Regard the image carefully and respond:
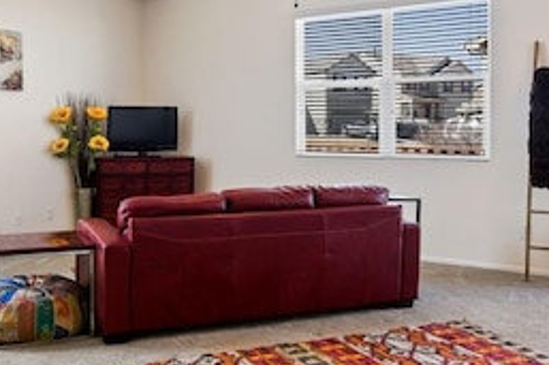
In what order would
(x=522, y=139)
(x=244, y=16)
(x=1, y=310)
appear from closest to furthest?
(x=1, y=310), (x=522, y=139), (x=244, y=16)

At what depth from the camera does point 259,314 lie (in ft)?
12.2

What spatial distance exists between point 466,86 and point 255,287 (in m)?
2.95

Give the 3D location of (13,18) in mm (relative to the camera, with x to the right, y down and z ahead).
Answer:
(-2371, -1494, 5397)

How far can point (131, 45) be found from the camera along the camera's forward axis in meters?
6.83

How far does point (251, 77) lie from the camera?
21.0 feet

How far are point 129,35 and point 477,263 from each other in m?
4.18

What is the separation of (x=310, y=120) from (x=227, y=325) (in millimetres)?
3029

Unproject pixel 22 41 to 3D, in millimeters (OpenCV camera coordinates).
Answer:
(-2324, -1298, 5490)

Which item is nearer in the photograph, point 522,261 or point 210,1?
point 522,261

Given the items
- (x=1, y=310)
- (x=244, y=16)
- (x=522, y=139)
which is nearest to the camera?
(x=1, y=310)

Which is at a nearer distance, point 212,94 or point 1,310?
point 1,310

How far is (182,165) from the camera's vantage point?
21.1ft

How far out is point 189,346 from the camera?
10.9ft

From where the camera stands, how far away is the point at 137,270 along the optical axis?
3.31m

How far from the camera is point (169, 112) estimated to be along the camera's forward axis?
651cm

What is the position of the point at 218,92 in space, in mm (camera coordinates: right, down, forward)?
(-609, -953, 6587)

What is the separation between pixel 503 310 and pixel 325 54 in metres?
2.95

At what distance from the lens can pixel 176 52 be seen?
6758 mm

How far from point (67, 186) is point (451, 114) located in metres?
3.65

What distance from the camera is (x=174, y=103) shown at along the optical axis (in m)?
6.82

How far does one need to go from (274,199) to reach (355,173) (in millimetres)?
2424
